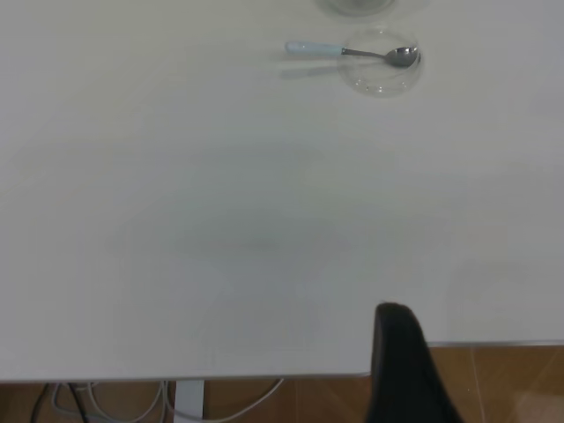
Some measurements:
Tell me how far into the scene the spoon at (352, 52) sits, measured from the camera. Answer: 57.8 cm
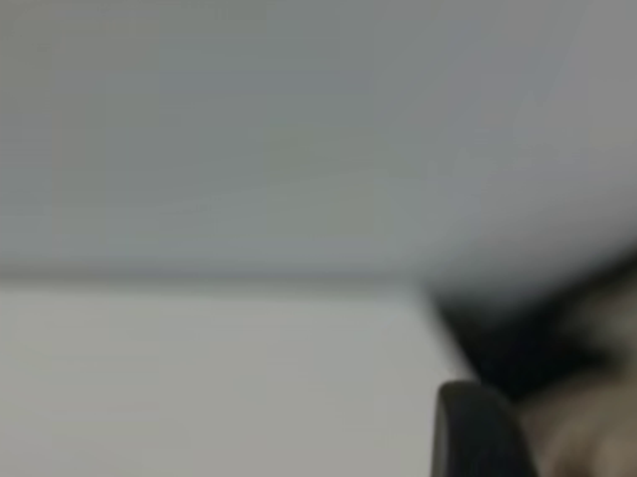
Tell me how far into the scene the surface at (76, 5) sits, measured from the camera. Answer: 44.2 cm
